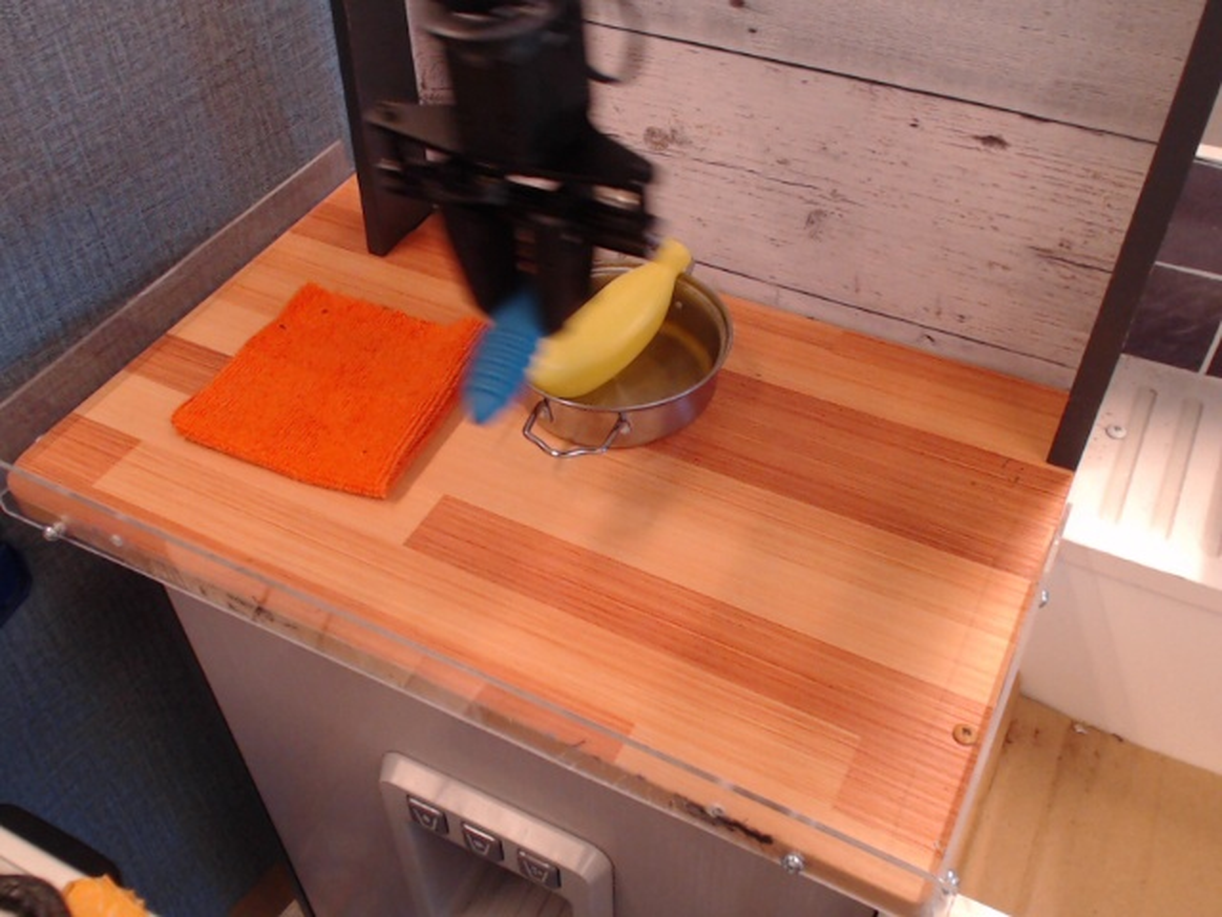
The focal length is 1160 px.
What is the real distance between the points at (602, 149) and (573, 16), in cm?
4.1
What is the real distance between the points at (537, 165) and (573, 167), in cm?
1.2
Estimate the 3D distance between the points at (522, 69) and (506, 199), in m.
0.054
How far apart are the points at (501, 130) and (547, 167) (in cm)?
1.8
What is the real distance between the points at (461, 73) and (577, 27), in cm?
4.1
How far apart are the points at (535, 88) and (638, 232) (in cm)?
5.4
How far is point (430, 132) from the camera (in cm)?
38.2
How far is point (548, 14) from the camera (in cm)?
33.6
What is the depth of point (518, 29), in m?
0.331
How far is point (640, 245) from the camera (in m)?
0.372
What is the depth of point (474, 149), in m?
0.369
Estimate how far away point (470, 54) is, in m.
0.344
